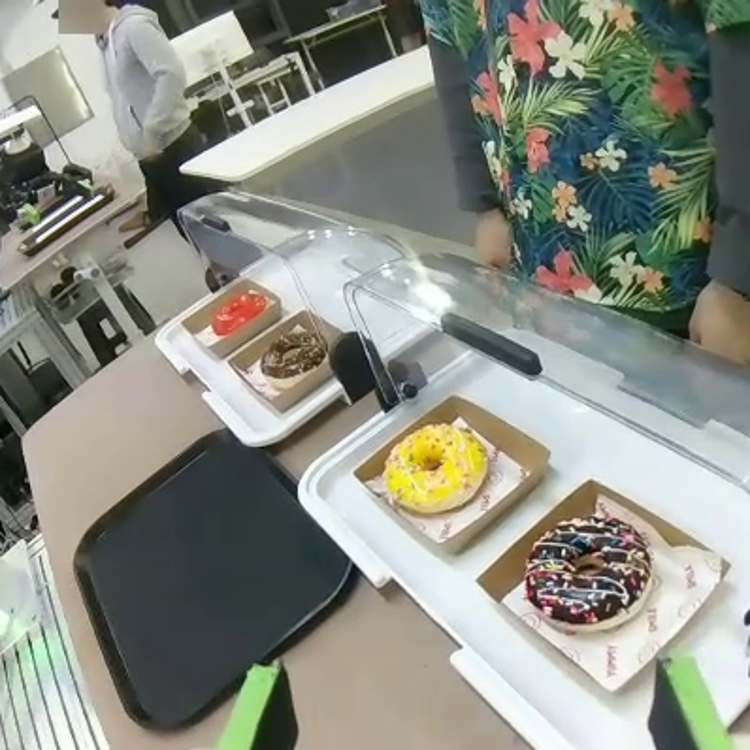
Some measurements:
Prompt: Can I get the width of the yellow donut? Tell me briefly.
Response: I'd say 94 mm.

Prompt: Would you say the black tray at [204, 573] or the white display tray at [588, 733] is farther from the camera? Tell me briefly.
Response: That would be the black tray.

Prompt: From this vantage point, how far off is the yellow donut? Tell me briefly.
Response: Depth: 618 mm.

